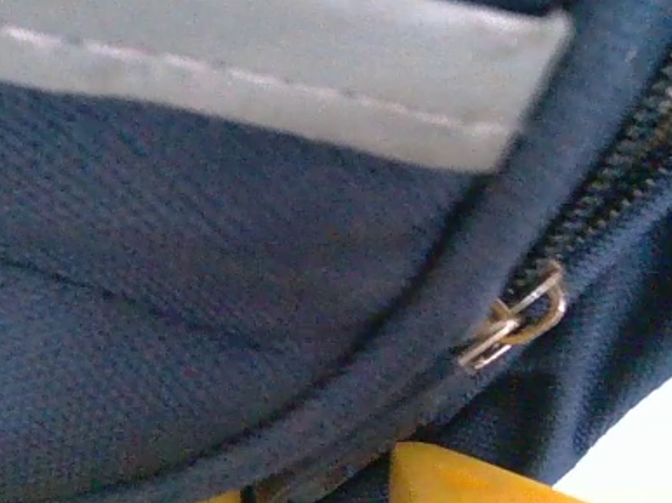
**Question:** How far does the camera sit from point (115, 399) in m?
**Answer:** approximately 0.061 m

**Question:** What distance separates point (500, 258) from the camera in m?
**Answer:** approximately 0.065 m

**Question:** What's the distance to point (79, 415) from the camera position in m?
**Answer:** approximately 0.062 m

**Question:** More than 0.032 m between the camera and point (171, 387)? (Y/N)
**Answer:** Y

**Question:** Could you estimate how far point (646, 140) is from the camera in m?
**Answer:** approximately 0.068 m

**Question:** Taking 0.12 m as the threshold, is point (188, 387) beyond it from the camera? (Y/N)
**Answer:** N

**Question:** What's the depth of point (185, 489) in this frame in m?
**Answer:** approximately 0.065 m

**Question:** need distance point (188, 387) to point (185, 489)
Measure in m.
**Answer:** approximately 0.012 m

